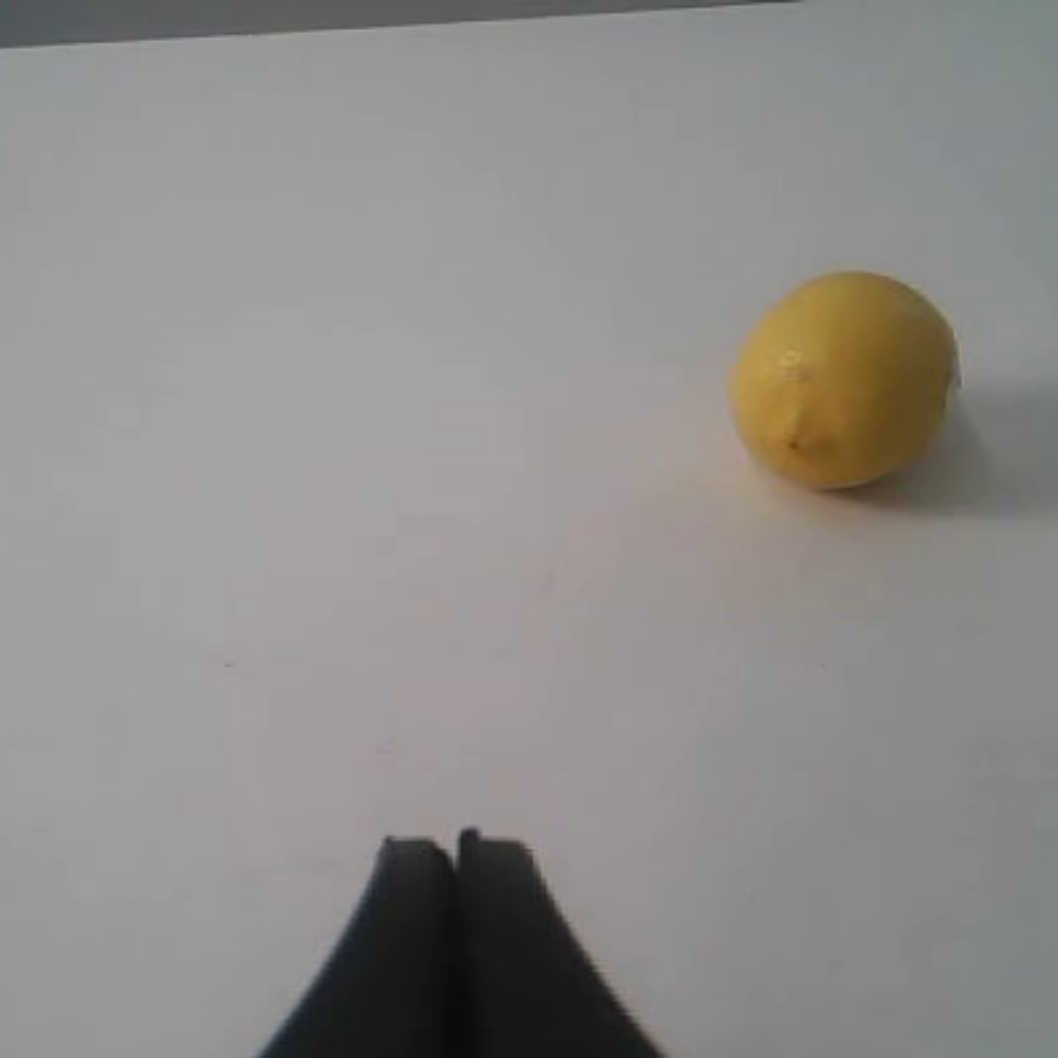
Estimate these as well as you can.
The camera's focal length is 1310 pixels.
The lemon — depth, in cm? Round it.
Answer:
34
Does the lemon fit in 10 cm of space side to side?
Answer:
Yes.
